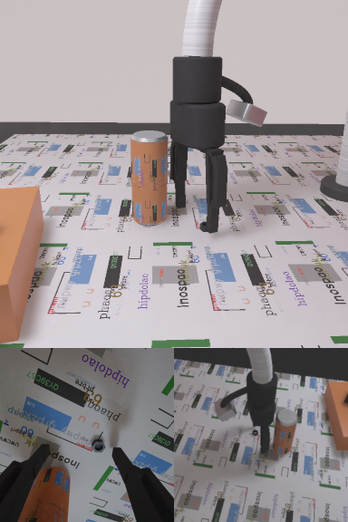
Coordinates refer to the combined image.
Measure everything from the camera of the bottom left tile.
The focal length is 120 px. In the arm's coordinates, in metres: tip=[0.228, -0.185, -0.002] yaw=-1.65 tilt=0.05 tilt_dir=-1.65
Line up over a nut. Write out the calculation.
Nut: at (98, 449)
Where the gripper would land: (80, 447)
Gap right in the image ≈ 0.024 m
Gap up in the image ≈ -0.001 m
Image right, in the arm's axes = (cos(yaw), sin(yaw)) = (cos(-1.65), sin(-1.65)) = (-0.079, -0.997)
Image up, in the arm's axes = (-sin(yaw), cos(yaw)) = (0.997, -0.079)
Move = gap right × image right + gap up × image up = 0.024 × (-0.079, -0.997) + (-0.001) × (0.997, -0.079) = (-0.003, -0.024) m
Goal = tip + move = (0.228, -0.185) + (-0.003, -0.024) = (0.225, -0.209) m
Length of the move = √((-0.003)² + (-0.024)²) = 0.024 m
Lined up already (within 0.02 m)? 0.024 ≥ 0.02, so no
